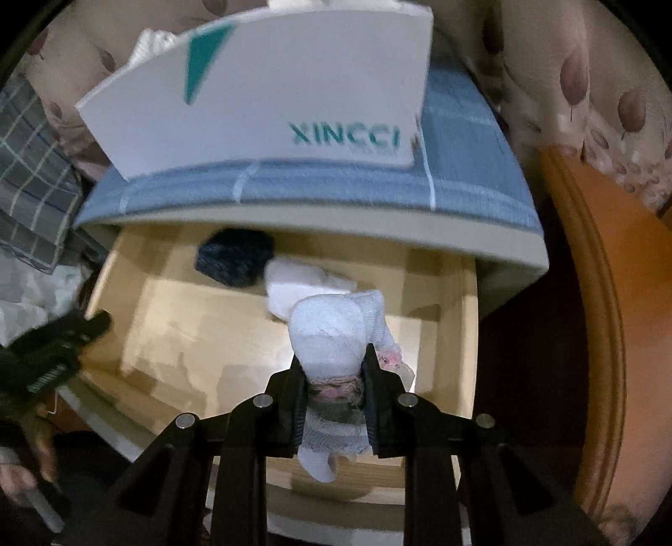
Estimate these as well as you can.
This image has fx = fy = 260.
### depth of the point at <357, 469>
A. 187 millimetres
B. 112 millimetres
A

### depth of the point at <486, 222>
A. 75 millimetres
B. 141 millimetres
B

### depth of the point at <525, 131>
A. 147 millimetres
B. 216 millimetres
B

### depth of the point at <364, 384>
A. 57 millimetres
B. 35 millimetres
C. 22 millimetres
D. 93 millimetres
D

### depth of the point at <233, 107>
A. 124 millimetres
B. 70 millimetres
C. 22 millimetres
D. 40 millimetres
A

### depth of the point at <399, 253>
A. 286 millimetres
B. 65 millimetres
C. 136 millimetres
A

